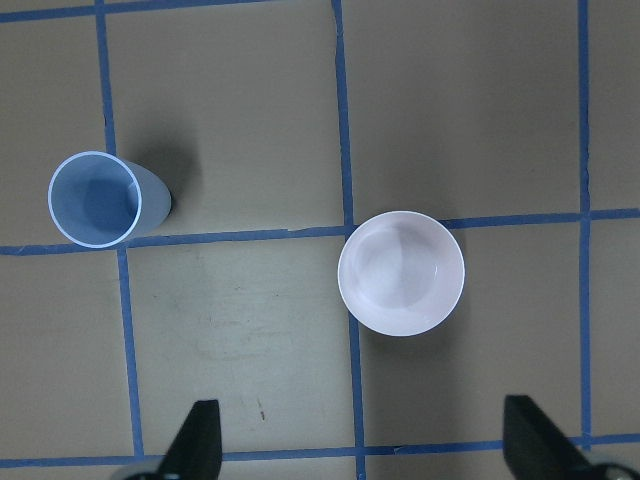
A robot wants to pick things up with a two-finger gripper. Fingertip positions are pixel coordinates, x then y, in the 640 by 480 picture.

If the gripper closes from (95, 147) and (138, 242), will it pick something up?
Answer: Yes

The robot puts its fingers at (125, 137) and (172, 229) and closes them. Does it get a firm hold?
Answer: No

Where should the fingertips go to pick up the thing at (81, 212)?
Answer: [[100, 147], [114, 249]]

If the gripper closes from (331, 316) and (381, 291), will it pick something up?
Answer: Yes

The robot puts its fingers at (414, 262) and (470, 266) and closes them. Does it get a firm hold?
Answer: Yes

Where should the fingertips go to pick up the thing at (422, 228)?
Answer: [[408, 261], [457, 230]]

